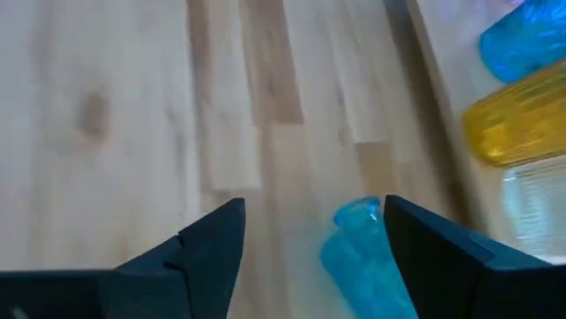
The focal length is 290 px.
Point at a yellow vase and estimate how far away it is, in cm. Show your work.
Position in the image: (516, 120)
Edge pixels: (509, 85), (543, 158)
Apparent size = √((543 - 509)² + (158 - 85)²) = 81 px
True size ≈ 5.8 cm
Depth = focal length · true size / apparent size = 290 · 5.8 / 81 = 20.8 cm
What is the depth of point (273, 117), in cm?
23.5
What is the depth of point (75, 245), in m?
0.170
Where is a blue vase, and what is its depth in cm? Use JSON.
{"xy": [523, 41], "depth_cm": 24.4}
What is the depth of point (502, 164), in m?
0.227
